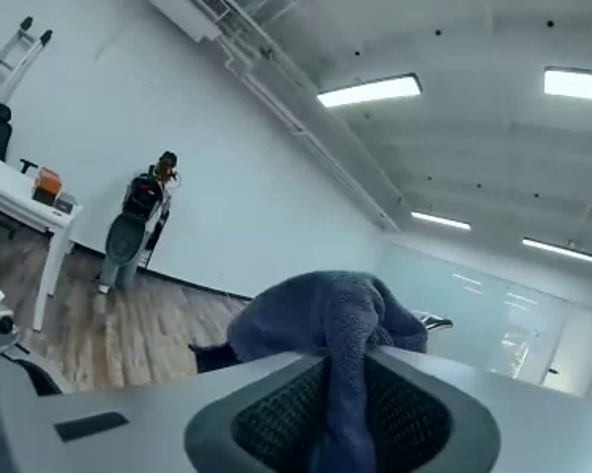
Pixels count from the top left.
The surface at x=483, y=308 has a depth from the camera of 145.5 inches.
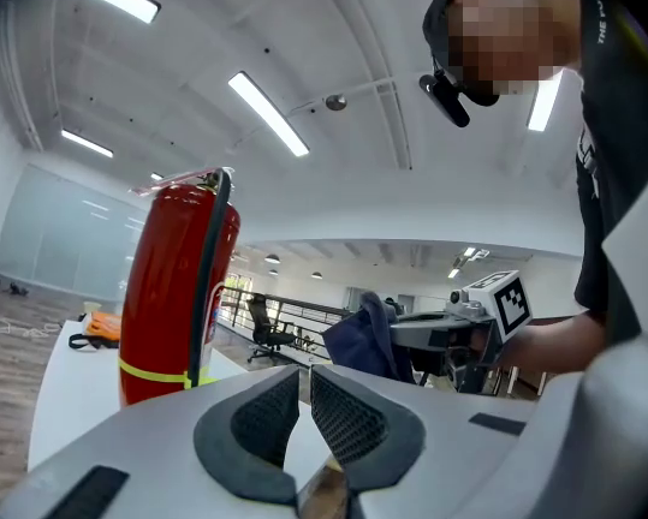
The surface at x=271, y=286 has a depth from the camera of 218.2 inches.
